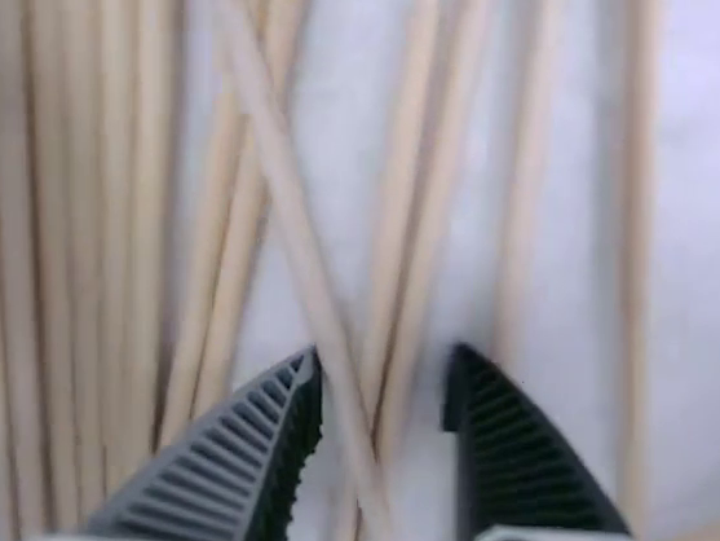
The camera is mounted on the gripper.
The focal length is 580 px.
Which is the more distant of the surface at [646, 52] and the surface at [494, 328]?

surface at [494, 328]

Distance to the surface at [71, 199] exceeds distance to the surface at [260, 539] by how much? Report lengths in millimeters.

24

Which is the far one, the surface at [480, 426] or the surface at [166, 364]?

surface at [166, 364]

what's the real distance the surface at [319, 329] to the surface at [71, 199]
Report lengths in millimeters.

56

